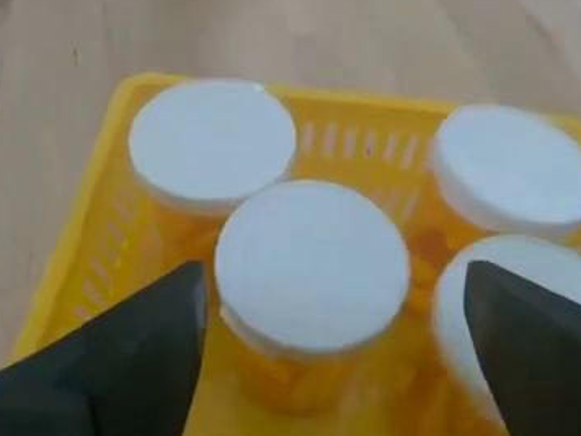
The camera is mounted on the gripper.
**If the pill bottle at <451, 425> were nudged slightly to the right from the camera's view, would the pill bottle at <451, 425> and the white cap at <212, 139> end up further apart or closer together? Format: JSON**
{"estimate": "further apart"}

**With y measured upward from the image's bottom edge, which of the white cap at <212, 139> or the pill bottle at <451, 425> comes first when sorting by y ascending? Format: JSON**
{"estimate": "the pill bottle"}

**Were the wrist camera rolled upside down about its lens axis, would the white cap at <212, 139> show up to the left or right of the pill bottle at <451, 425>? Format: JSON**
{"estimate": "right"}

